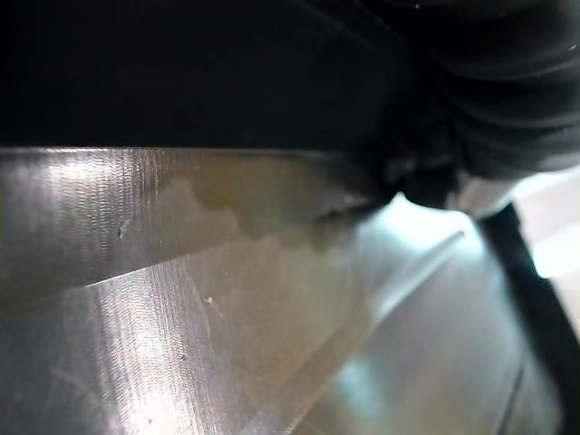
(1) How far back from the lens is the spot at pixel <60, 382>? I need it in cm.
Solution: The distance from the camera to the spot at pixel <60, 382> is 6.6cm.
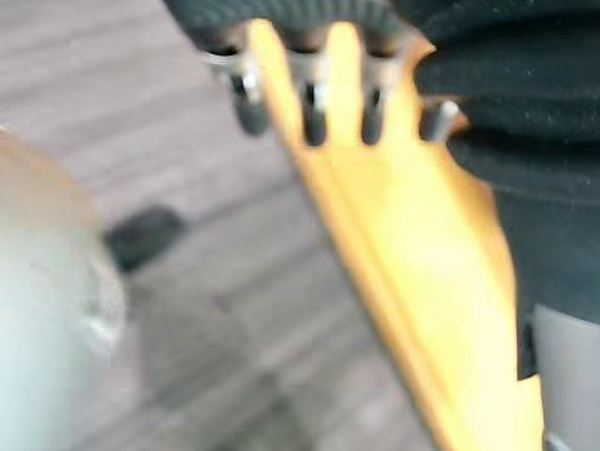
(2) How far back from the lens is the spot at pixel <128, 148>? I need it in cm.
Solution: The distance from the camera to the spot at pixel <128, 148> is 54.3cm.
